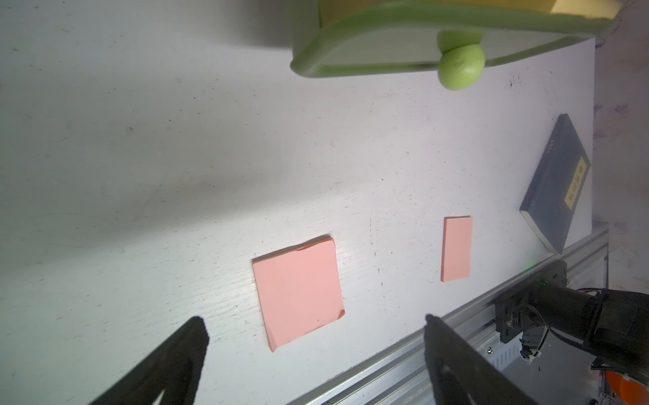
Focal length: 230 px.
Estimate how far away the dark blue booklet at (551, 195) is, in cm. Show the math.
Actual size ≈ 19.5 cm
Edges: (538, 237), (574, 128)
Apparent size = √((574 − 538)² + (237 − 128)²) = 115 px
Depth = focal length × actual size / apparent size = 230 × 19.5 / 115 = 39.0 cm
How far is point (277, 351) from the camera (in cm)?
20.8
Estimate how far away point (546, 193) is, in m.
0.370
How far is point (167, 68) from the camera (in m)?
0.160
